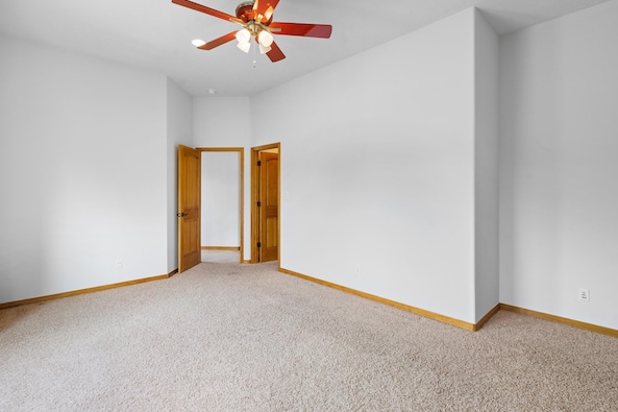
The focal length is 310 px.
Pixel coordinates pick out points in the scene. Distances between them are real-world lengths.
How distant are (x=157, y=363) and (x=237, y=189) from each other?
16.1 feet

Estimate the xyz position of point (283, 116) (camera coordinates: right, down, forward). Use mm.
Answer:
(-382, -1370, 4689)

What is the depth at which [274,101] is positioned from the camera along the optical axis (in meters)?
4.84

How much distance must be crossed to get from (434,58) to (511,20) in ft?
2.58

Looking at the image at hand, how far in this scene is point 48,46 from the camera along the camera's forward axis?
3459 mm

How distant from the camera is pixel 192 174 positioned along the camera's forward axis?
5.02m

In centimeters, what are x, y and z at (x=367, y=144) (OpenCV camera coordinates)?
(68, -72, 358)

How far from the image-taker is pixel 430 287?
3044 millimetres

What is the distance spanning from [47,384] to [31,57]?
339 cm

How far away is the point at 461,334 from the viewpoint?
8.81 feet

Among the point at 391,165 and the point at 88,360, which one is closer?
the point at 88,360

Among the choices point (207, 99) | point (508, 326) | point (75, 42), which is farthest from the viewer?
point (207, 99)

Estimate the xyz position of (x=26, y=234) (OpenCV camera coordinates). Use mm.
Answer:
(-3080, 307, 3354)

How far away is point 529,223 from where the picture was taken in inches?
121

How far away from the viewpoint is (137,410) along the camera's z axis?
1.74 m

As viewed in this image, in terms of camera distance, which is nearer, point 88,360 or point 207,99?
point 88,360

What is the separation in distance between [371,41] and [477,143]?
62.9 inches

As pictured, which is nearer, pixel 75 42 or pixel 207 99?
pixel 75 42

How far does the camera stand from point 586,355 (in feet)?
7.73

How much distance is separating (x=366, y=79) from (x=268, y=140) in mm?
1981

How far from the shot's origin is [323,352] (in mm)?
2383

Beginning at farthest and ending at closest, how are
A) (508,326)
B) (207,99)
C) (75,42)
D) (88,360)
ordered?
(207,99)
(75,42)
(508,326)
(88,360)

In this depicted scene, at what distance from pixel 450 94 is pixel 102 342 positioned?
3.71m
